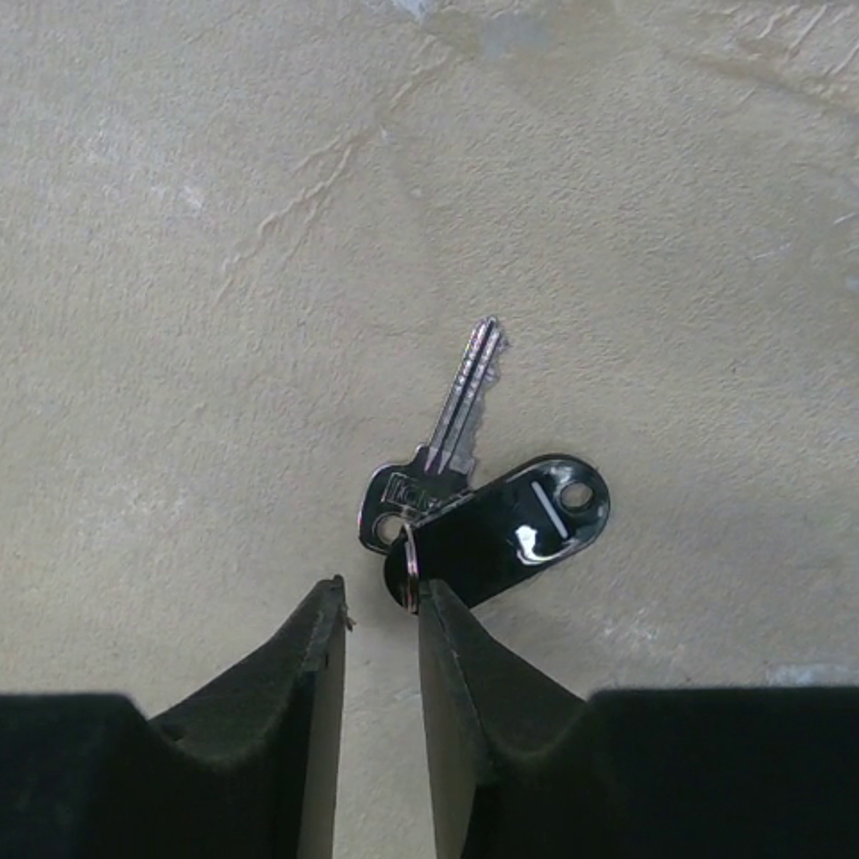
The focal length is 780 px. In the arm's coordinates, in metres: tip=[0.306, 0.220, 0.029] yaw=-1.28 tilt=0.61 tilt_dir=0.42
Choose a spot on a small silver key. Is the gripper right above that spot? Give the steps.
Small silver key: at (412, 484)
Where the gripper would land: (388, 552)
Gap right in the image ~ 0.004 m
Gap up in the image ~ 0.014 m
Image right, in the arm's axes = (cos(yaw), sin(yaw)) = (cos(-1.28), sin(-1.28)) = (0.287, -0.958)
Image up, in the arm's axes = (-sin(yaw), cos(yaw)) = (0.958, 0.287)
Move = gap right * image right + gap up * image up = 0.004 * (0.287, -0.958) + 0.014 * (0.958, 0.287) = (0.015, 0.000) m
Target = tip + move = (0.306, 0.220) + (0.015, 0.000) = (0.321, 0.220) m
Distance to move = sqrt(0.015**2 + 0.000**2) = 0.015 m
Lined up (within 0.02 m)? 0.015 < 0.02, so yes
